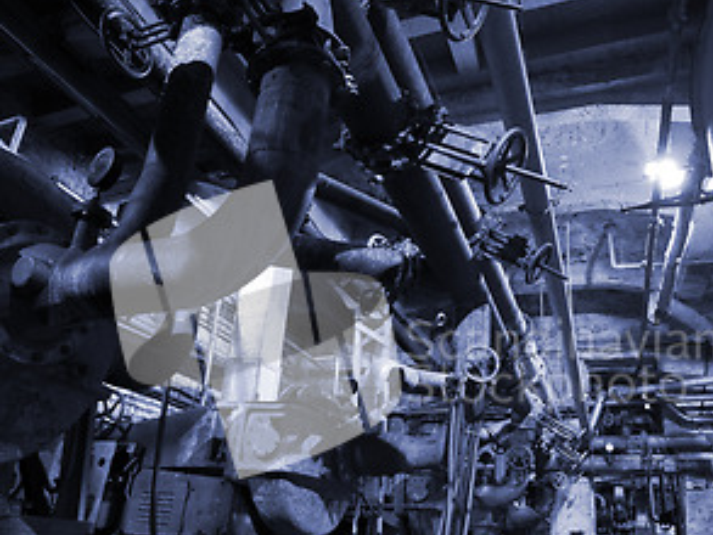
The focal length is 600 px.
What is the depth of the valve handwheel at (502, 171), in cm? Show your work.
Edges: (517, 127), (489, 204)
True size ≈ 35.7 cm
Size in pixels = √((517 - 489)² + (204 - 127)²) = 82 px
Distance from the camera = focal length · true size / size in pixels = 600 · 35.7 / 82 = 261.2 cm
